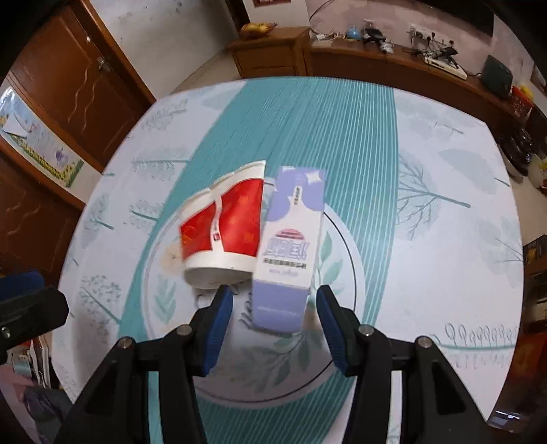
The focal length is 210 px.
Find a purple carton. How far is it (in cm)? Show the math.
Location: (289, 241)
Opposite edges: (260, 243), (316, 254)
Size in the image = √((316 - 260)² + (254 - 243)²) = 57 px
Real size ≈ 3.2 cm
Distance = focal length · real size / size in the image = 210 · 3.2 / 57 = 11.8 cm
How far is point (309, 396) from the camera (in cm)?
11.7
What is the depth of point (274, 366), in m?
0.131
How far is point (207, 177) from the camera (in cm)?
20.9
